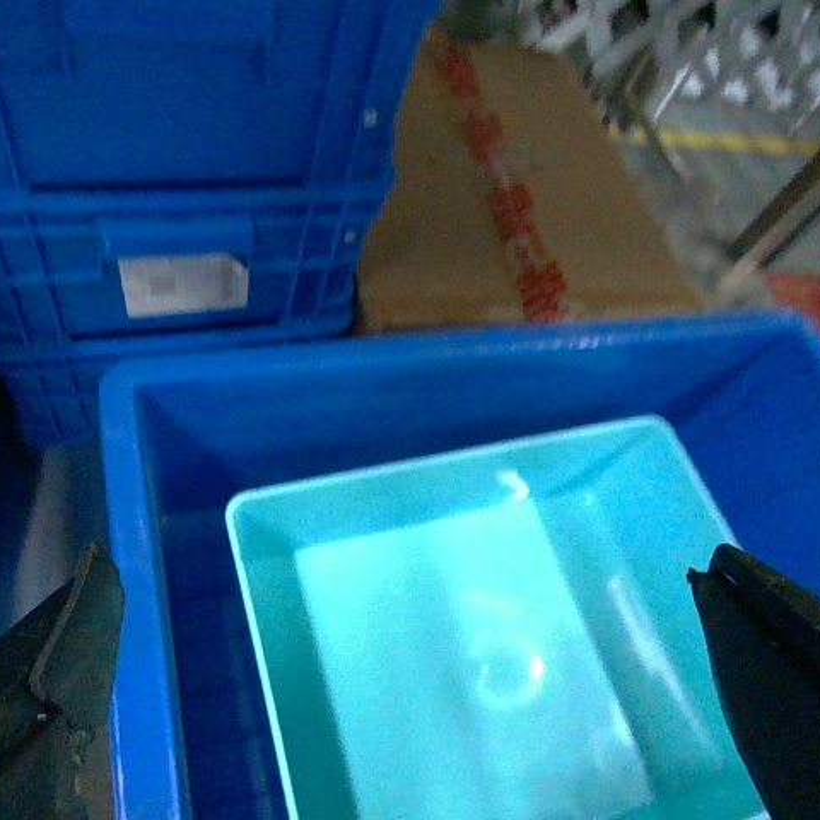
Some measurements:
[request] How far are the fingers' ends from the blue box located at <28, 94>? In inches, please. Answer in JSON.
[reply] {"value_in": 15.4}
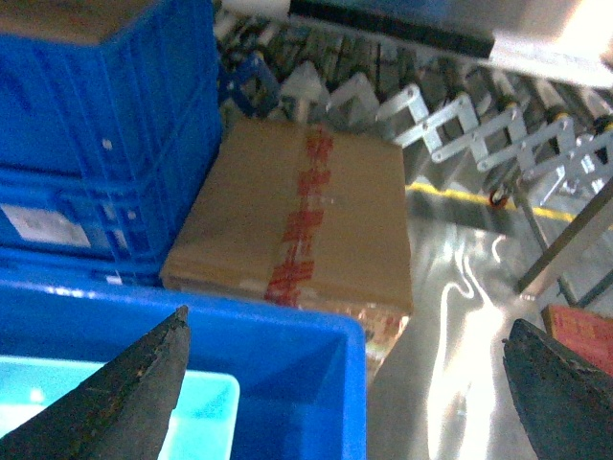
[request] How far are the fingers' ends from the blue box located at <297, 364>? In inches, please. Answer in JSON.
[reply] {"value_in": 11.5}
